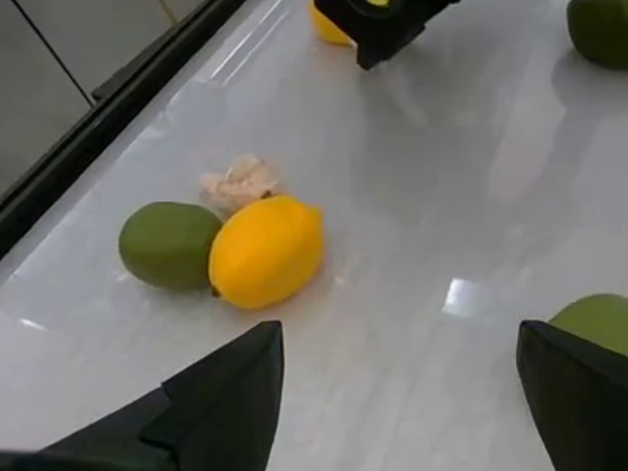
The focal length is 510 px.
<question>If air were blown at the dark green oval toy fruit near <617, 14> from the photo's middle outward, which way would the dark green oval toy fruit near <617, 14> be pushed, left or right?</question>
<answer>Right</answer>
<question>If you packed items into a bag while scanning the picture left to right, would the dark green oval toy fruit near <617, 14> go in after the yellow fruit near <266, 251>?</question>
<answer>Yes</answer>
